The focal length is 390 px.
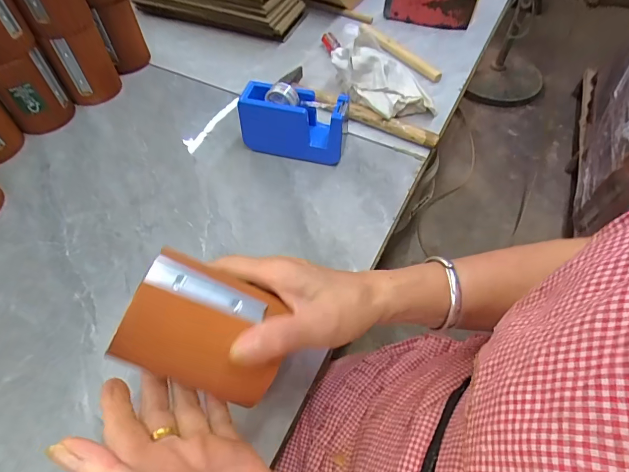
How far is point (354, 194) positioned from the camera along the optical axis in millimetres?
467

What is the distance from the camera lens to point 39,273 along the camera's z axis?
15.65 inches

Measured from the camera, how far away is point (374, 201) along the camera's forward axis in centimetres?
46.1

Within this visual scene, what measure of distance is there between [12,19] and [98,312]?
13.06 inches

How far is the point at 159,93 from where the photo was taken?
56.1cm

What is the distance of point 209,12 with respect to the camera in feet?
1.966

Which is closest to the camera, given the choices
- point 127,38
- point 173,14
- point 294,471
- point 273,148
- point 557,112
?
point 294,471

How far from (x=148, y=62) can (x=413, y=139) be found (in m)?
0.414

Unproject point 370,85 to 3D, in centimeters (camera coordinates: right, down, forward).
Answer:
(7.4, -19.8, 51.1)

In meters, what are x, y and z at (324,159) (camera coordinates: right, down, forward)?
(0.012, -0.096, 0.487)

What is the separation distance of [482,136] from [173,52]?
1.184 meters

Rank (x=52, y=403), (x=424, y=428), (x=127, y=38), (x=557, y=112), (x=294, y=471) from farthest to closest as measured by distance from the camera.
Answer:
1. (x=557, y=112)
2. (x=127, y=38)
3. (x=294, y=471)
4. (x=52, y=403)
5. (x=424, y=428)

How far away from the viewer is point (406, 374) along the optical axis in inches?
15.00

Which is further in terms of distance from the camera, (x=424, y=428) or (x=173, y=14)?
(x=173, y=14)

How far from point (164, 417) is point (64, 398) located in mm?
138

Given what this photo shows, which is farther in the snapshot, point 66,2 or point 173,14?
point 173,14

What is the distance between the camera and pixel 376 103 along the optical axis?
512 mm

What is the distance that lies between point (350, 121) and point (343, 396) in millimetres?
346

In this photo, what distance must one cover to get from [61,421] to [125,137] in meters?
0.346

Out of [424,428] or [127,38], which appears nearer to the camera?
[424,428]

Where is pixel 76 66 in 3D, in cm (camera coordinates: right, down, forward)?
(-30.5, -21.6, 49.6)

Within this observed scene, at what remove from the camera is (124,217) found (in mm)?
440

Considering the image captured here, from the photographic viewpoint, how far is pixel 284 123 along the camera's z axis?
452 mm
